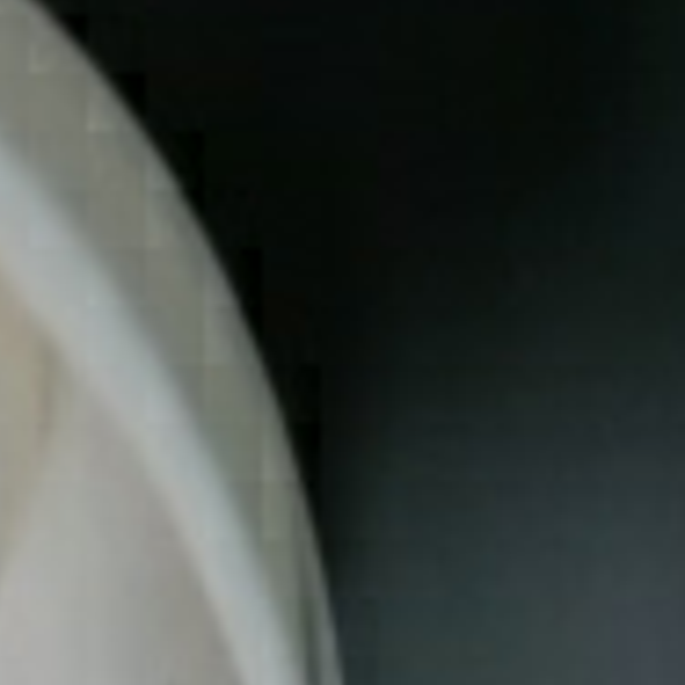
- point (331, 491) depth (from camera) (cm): 10.9
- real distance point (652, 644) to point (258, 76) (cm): 5.0
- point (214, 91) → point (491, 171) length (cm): 2.6
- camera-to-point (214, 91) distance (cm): 10.3
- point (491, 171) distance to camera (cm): 10.7
